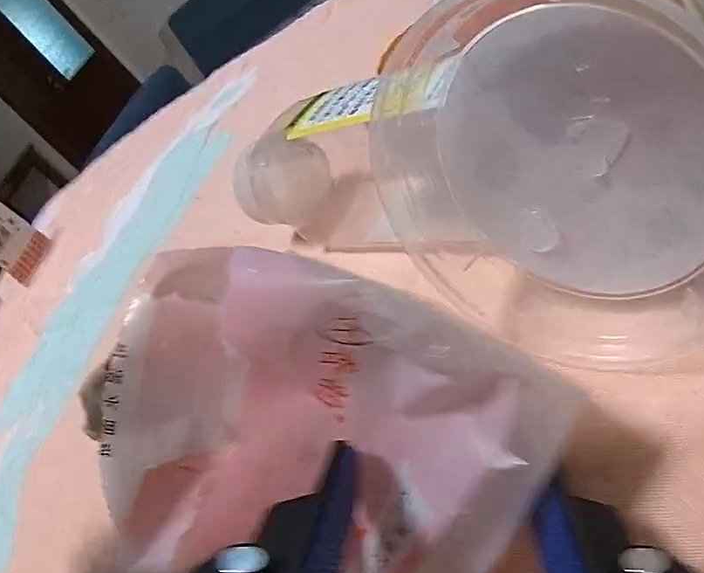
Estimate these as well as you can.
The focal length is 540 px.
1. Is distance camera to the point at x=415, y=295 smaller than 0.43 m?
Yep.
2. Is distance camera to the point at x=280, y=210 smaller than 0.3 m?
Yep.
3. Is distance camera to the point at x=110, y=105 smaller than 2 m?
Nope.
